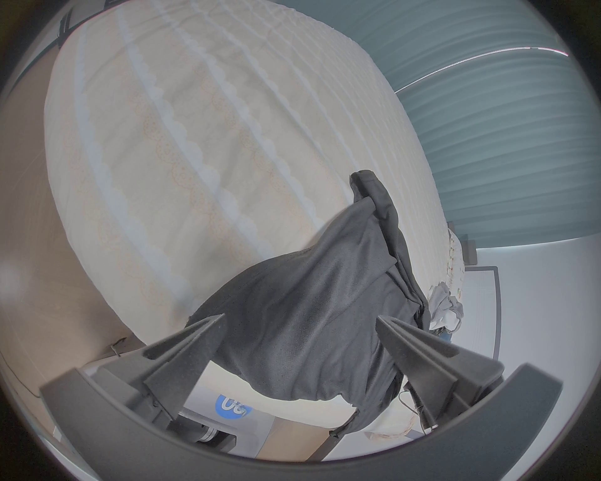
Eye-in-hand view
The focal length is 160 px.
Relative to the camera, the spot at pixel (365,166) sits at a depth of 0.281 meters.
From where the picture was taken, the spot at pixel (235,307) is about 0.123 meters away.
The front-to-back separation from the spot at pixel (220,193) back to the spot at pixel (360,234) is 0.103 meters.
The segment joining the spot at pixel (365,166) and the spot at pixel (214,141) has a length of 0.260 meters.
The depth of the spot at pixel (214,141) is 0.130 meters.
The estimated depth of the spot at pixel (325,218) from the camera is 0.203 meters.
